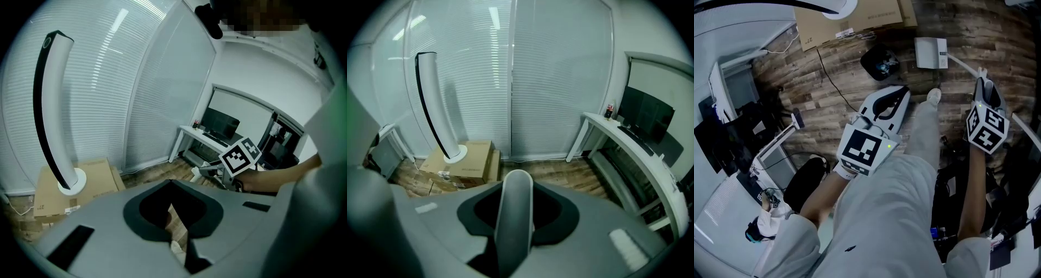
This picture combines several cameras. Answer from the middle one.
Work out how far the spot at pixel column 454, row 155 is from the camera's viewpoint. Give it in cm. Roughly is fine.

About 64 centimeters.

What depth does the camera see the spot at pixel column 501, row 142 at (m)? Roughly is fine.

About 0.97 meters.

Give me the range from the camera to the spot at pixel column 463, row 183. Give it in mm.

About 582 millimeters.

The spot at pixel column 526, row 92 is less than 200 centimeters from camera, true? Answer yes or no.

Yes.

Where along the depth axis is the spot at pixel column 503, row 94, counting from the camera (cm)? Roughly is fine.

About 68 centimeters.

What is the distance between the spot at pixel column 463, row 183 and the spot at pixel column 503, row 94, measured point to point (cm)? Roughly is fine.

About 84 centimeters.

